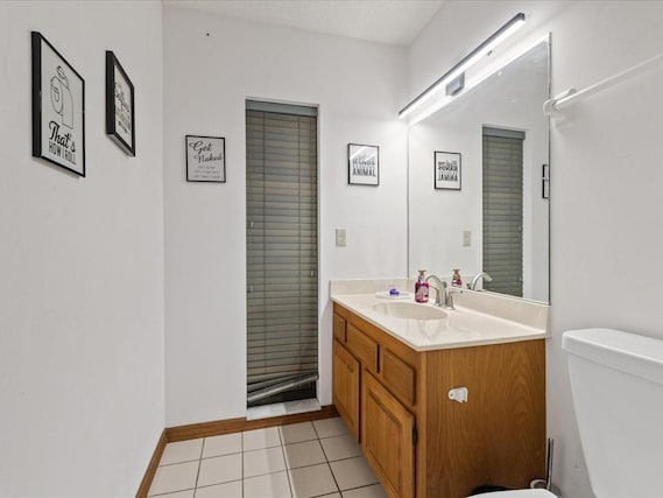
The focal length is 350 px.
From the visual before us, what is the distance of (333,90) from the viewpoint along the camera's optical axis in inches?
89.0

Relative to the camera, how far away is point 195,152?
6.70 feet

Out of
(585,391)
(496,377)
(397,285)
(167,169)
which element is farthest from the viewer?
(397,285)

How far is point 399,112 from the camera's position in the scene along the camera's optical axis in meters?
2.38

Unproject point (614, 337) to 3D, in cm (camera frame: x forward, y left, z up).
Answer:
(98, -81, -25)

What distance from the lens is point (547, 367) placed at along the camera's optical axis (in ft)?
4.30

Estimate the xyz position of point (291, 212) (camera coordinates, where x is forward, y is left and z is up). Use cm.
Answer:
(230, 26, 24)

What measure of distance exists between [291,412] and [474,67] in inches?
88.1

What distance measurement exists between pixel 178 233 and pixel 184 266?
193 millimetres

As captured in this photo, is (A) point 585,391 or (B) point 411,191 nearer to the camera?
(A) point 585,391

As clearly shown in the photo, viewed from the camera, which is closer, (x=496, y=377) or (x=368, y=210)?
(x=496, y=377)

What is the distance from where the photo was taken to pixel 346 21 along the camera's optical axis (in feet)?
6.90

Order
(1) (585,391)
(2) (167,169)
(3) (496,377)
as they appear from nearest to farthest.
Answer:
1. (1) (585,391)
2. (3) (496,377)
3. (2) (167,169)

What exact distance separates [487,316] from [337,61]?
182 cm

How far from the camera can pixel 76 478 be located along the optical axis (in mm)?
936

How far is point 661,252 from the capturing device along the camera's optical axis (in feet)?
3.13

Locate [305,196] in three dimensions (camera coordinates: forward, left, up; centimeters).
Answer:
(232, 17, 35)

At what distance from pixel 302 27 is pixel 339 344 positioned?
1.98 m

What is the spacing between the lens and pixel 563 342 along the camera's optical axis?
1.02m

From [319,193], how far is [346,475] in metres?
1.58

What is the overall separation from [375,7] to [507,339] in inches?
74.7

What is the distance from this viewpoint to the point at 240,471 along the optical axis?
1749mm

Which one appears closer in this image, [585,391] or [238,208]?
[585,391]
